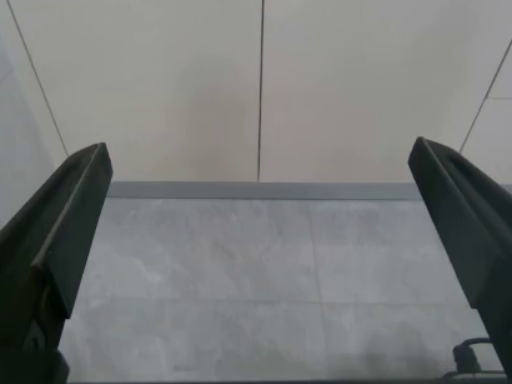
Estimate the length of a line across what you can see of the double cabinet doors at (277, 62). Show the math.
Physical size ≈ 81.9 cm
Endpoints: (34, 62), (498, 62)
Apparent size = 498 − 34 = 464 px
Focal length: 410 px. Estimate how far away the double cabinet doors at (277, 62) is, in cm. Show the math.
Distance = focal length × physical size ÷ apparent size = 410 × 81.9 ÷ 464 = 72.4 cm
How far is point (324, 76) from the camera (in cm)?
72.6
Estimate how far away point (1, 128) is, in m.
0.710
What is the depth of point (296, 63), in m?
0.710
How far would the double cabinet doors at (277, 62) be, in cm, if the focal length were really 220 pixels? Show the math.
Distance = focal length × physical size ÷ apparent size = 220 × 81.9 ÷ 464 = 38.8 cm
